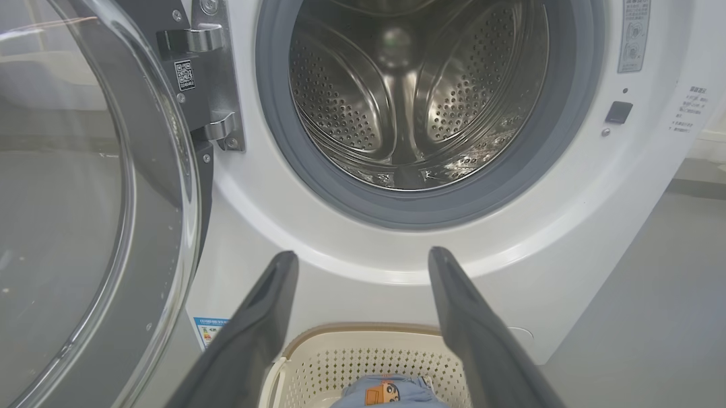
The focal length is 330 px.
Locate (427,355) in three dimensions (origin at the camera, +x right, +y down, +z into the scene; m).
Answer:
(0.093, 0.219, 0.483)

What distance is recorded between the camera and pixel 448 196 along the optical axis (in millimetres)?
401

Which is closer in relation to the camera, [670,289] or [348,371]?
[348,371]

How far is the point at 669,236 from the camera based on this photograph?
37.43 inches

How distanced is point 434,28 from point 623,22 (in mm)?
320

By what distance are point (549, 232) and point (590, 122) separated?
5.33 inches

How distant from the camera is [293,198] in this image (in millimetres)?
373

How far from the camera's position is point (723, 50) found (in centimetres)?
27.6

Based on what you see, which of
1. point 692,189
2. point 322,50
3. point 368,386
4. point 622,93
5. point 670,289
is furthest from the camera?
point 692,189

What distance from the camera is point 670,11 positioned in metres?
0.269

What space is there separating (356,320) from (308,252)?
13.1 centimetres

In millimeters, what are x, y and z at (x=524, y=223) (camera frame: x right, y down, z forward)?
(195, 24, 398)

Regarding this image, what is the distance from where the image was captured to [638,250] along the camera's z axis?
87.2 centimetres

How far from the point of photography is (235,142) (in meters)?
0.327

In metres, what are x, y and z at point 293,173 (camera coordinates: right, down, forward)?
(-0.073, -0.032, 0.355)

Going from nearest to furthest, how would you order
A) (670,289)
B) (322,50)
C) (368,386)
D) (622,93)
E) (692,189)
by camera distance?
(622,93)
(368,386)
(322,50)
(670,289)
(692,189)

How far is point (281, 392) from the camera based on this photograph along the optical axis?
0.389 metres

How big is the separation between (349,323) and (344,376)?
9.7cm

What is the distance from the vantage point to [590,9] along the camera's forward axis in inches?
10.73

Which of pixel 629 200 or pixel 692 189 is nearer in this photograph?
pixel 629 200

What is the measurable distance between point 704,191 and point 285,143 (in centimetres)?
159.7

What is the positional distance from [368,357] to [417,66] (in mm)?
482

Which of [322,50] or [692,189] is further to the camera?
[692,189]
